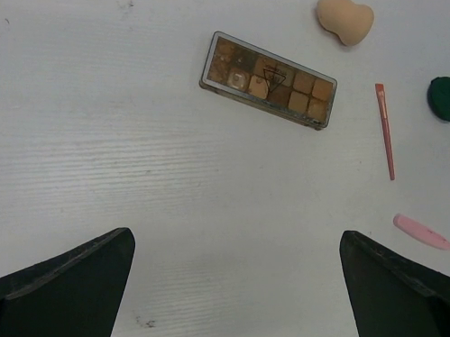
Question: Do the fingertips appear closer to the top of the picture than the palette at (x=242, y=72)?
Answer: no

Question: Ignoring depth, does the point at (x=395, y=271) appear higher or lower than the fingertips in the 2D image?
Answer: lower

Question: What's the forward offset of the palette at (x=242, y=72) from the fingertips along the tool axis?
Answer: 0.209 metres

